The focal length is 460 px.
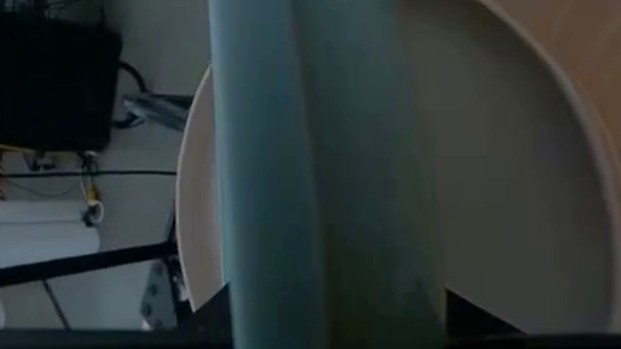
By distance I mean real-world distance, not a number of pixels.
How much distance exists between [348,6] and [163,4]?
1.951 metres

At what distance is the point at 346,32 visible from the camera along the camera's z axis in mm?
60

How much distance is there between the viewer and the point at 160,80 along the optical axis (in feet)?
6.040

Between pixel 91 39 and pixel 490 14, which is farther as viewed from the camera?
pixel 91 39

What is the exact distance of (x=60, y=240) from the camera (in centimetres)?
223.9

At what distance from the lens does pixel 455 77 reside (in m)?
0.136

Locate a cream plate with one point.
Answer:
(519, 175)

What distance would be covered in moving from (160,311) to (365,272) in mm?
327

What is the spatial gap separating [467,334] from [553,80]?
79 mm

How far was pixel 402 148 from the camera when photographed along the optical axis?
0.060 metres

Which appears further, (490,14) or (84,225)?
(84,225)

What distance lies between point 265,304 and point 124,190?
2217 millimetres

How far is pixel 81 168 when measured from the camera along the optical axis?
2.353 metres

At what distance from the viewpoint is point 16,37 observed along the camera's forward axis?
5.665 feet

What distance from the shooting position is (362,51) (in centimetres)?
6.1

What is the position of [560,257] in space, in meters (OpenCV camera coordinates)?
(0.064, 0.021, 0.123)

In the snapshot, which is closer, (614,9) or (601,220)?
(601,220)

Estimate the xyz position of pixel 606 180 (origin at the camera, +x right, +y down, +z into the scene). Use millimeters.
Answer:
(69, 1, 112)
